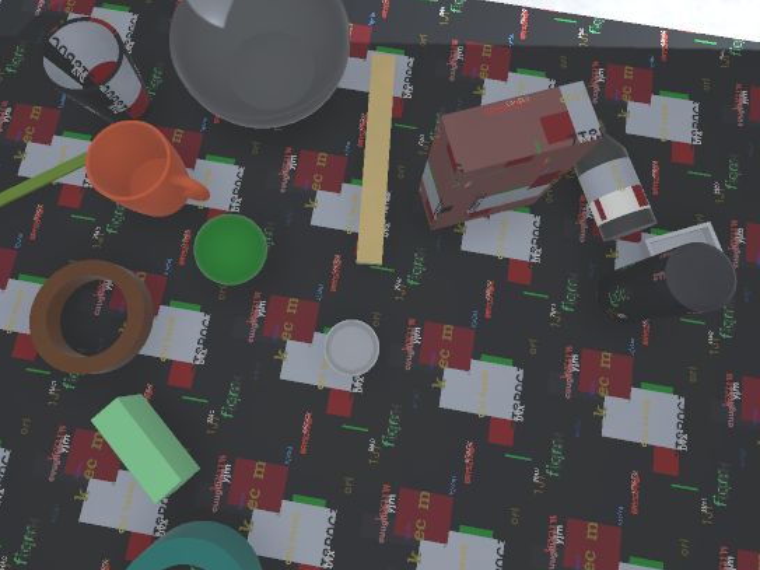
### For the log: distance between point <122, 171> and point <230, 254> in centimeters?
roughly 16 cm

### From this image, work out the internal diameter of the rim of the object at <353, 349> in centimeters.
roughly 5 cm

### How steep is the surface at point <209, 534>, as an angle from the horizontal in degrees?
roughly 89°

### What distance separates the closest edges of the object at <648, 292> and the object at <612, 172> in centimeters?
roughly 3 cm

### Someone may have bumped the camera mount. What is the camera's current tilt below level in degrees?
roughly 82°

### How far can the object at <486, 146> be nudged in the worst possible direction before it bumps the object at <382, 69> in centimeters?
roughly 3 cm

